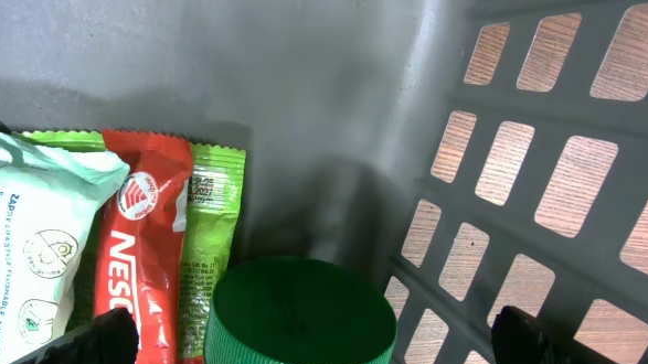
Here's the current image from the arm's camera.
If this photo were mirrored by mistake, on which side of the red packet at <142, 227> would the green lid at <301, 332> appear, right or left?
Left

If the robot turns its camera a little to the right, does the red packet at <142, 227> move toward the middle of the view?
No

